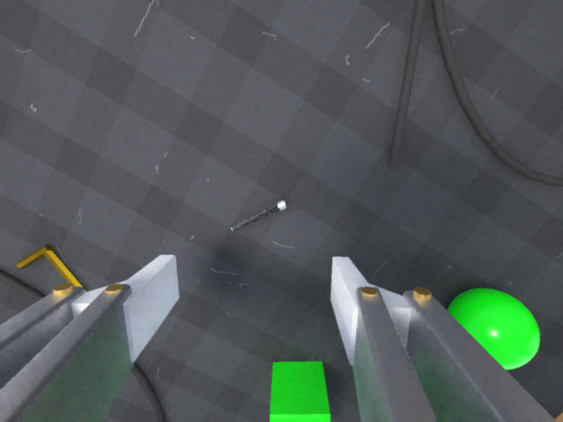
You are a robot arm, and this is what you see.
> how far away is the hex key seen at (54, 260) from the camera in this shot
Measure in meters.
It's 0.164 m away.
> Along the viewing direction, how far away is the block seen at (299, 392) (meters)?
About 0.160 m from the camera.
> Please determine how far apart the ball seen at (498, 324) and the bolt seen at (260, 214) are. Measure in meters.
My estimate is 0.127 m.
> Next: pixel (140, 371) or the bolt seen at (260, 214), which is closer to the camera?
The bolt seen at (260, 214) is closer.
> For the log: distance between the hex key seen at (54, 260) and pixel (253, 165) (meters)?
About 0.128 m, straight-line.
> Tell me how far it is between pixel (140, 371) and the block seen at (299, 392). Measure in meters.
Around 0.105 m, point to point.
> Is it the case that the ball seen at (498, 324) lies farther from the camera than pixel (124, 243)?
no
